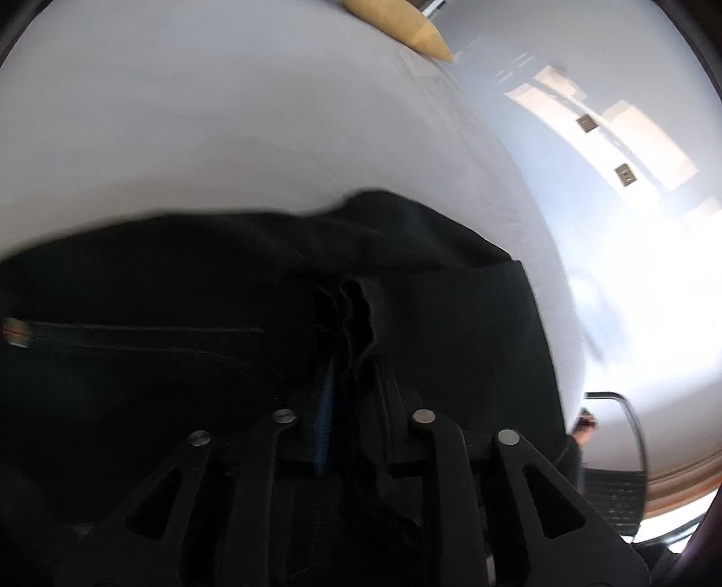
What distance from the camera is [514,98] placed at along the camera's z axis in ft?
3.664

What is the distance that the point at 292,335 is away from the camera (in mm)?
129

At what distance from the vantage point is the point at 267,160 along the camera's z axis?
0.627 feet

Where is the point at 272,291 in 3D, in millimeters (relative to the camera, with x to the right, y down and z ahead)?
(-42, -1, 136)

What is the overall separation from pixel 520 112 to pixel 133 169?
1700 millimetres

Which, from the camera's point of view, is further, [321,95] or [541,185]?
[541,185]

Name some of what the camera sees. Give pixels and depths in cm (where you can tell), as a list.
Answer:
- pale wall [632,131]
- plain white sheet [271,127]: 20.6 cm

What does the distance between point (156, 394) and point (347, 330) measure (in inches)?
3.74

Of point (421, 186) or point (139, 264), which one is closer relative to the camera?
point (139, 264)

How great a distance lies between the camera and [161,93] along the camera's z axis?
15.1 centimetres

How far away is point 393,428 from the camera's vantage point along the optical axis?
75mm

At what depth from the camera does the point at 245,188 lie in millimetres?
173

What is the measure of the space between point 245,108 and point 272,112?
2.7cm

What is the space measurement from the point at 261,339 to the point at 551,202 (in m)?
1.401

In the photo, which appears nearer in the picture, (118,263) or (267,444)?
(267,444)

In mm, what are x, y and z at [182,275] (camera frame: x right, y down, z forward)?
(-86, -8, 119)

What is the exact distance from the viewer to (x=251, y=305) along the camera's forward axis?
0.129 m

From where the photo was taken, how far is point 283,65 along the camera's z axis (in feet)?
0.813
